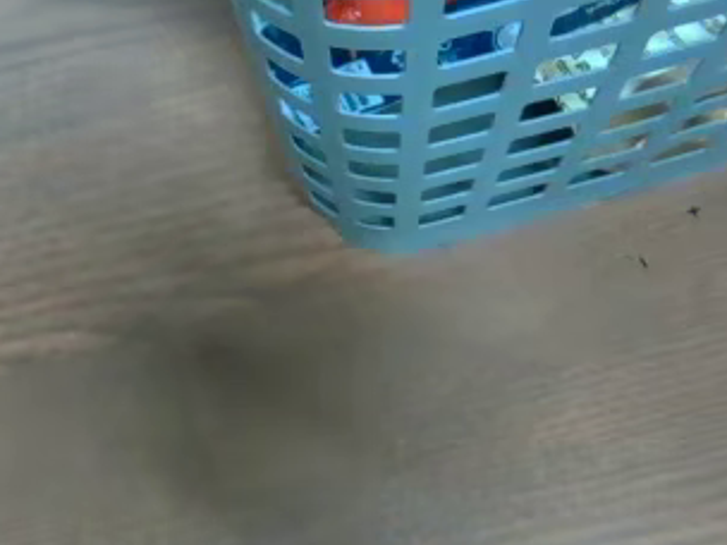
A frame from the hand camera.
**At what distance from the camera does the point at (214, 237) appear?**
Its depth is about 40.8 cm.

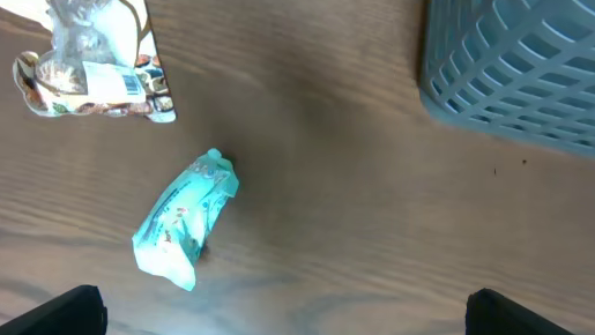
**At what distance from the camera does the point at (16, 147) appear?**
Its depth is about 33.6 cm.

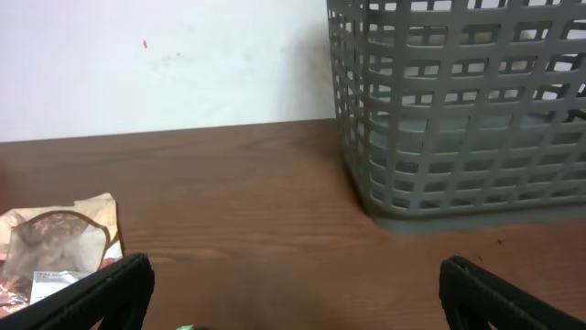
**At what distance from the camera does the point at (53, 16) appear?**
Its depth is about 49.3 cm.

